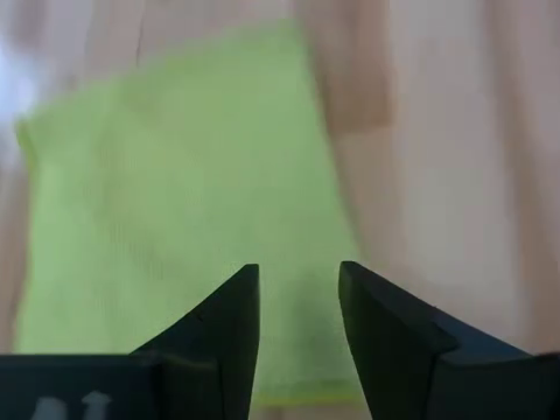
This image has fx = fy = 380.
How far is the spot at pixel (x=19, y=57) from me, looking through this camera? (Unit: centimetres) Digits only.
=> 25.7
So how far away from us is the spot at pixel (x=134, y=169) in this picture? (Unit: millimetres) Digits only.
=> 184
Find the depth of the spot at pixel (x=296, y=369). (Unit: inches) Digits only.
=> 5.1
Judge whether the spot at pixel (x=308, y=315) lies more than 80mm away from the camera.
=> yep
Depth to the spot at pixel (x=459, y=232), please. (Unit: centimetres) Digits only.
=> 12.9
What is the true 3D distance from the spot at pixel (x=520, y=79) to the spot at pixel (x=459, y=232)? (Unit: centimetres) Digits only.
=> 6.1
